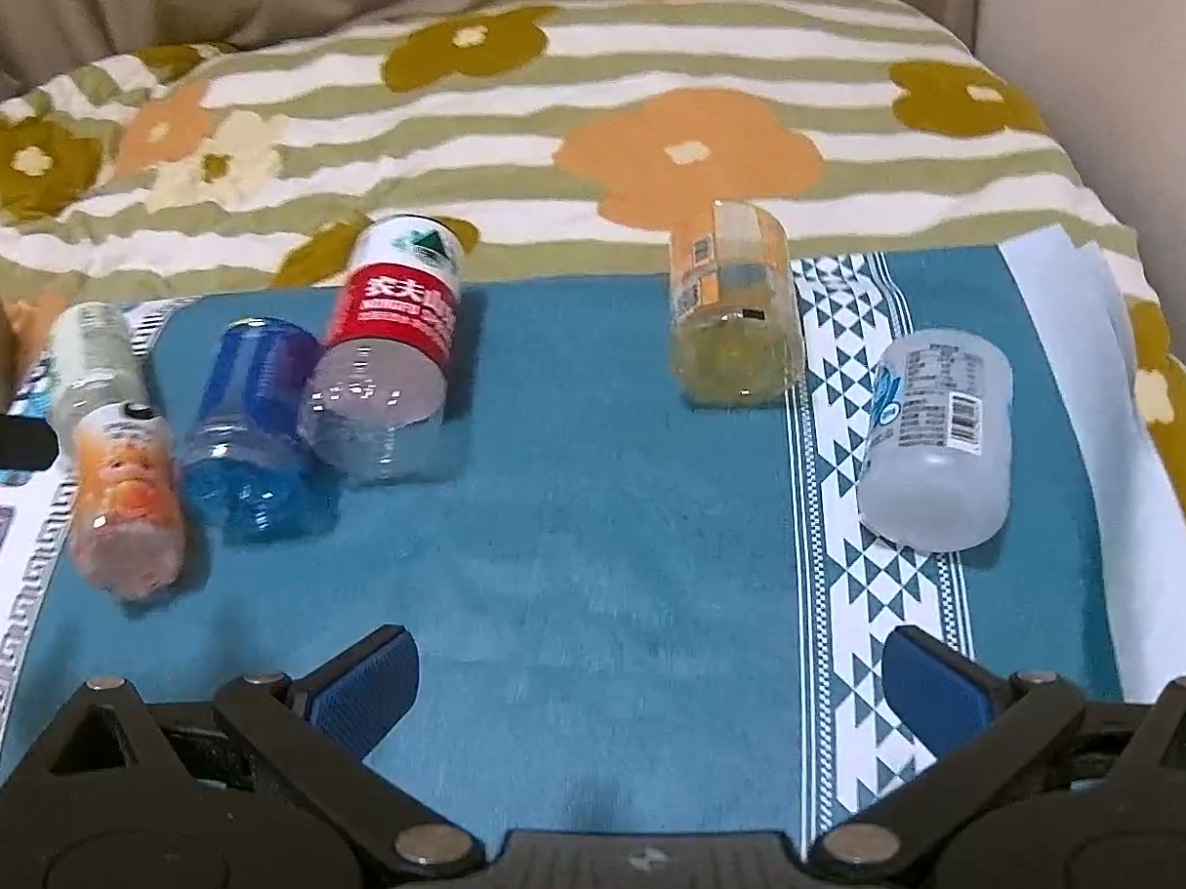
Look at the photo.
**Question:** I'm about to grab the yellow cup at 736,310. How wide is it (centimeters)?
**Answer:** 5

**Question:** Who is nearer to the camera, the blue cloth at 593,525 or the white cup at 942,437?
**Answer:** white cup

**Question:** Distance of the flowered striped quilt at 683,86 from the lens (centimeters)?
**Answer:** 83

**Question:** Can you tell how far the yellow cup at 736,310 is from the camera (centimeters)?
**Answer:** 29

